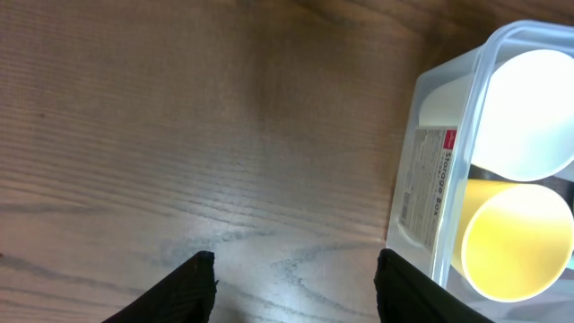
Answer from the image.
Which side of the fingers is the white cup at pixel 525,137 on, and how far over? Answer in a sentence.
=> The side offset from the fingertips to the white cup at pixel 525,137 works out to 15.0 cm to the right.
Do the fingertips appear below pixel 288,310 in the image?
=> No.
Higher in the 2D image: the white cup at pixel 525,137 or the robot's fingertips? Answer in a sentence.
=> The white cup at pixel 525,137 is higher in the 2D image.
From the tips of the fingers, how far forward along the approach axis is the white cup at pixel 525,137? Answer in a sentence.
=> The axial distance from the jaws to the white cup at pixel 525,137 is 10.0 cm.
